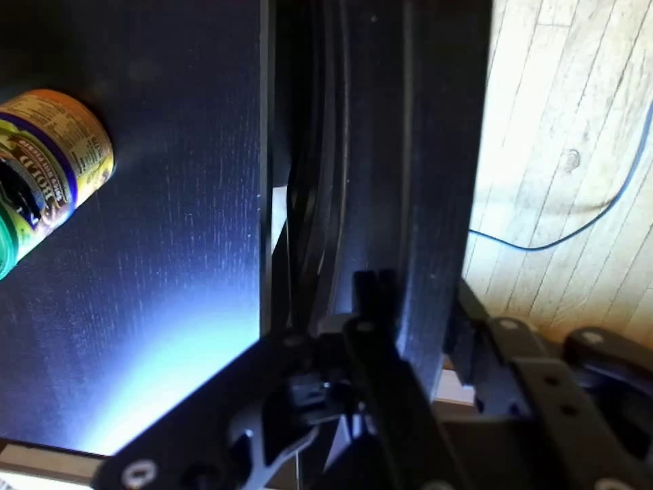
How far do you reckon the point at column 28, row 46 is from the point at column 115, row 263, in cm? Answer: Roughly 18 centimetres in a straight line.
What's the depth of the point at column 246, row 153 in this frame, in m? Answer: Roughly 0.37 metres.
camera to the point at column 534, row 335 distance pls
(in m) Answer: Close to 0.13 metres.
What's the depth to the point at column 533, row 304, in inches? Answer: That's 53 inches.
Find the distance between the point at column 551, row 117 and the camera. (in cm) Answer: Its depth is about 108 centimetres.
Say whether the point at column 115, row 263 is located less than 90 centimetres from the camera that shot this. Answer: Yes.
